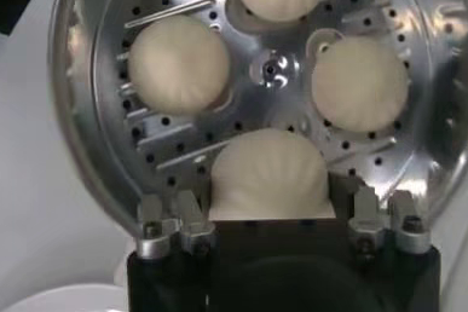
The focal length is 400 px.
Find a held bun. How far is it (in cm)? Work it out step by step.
Position in the image: (270, 175)
Edges: (212, 175), (327, 172)
Span in pixels = sqrt((327 - 212)^2 + (175 - 172)^2) = 115 px
Actual span: about 6.9 cm
Distance = focal length * actual span / span in pixels = 400 * 6.9 / 115 = 24.0 cm
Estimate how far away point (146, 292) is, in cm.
13.0
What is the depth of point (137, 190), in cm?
30.5
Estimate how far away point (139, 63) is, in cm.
28.6
